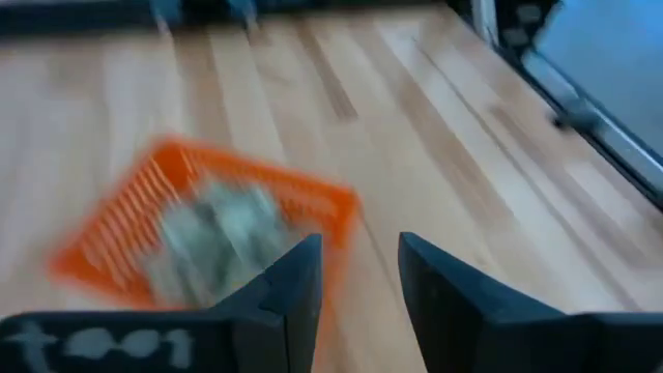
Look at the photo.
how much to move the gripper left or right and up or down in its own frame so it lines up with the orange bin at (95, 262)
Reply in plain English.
You'd move 15.8 cm to the left and 5.7 cm down.
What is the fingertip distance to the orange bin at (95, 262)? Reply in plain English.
Looks like 18.6 cm.
